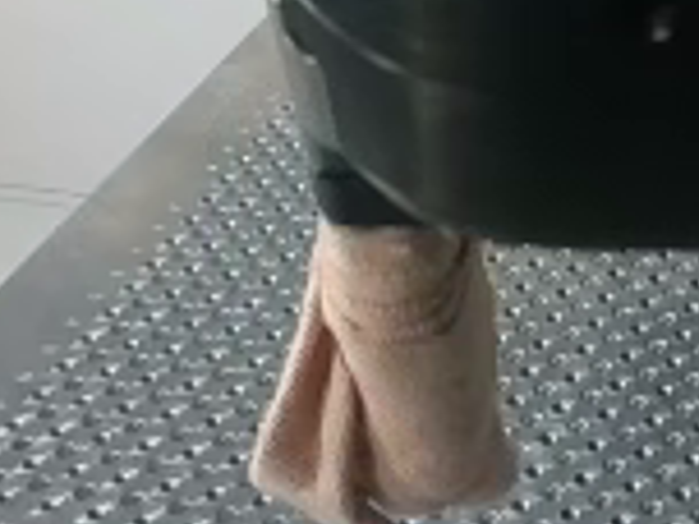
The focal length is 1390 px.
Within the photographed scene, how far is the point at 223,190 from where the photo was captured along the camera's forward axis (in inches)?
29.66

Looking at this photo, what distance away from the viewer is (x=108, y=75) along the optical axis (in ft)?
6.595

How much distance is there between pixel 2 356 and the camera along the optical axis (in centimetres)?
65.6

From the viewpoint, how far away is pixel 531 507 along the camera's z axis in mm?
530

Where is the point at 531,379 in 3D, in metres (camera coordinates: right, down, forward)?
(0.076, 0.050, 0.593)

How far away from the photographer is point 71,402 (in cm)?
62.3

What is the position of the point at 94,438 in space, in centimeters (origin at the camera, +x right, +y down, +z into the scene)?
(-10.4, 7.4, 60.1)

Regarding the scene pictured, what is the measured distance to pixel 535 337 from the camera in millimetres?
617

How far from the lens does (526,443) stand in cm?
56.0

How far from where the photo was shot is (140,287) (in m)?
0.688

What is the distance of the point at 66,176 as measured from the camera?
7.055 ft
